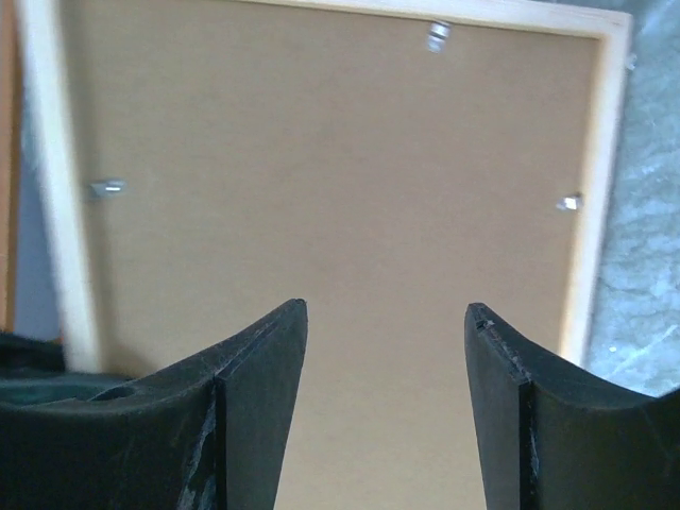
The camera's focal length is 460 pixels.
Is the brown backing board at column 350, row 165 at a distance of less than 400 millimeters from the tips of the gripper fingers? Yes
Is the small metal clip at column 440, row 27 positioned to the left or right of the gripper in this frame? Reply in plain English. To reach the small metal clip at column 440, row 27, the hand has to go right.
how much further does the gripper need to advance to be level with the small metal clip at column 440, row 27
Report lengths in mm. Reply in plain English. The approach-axis offset between the TCP and the small metal clip at column 440, row 27 is 207 millimeters.
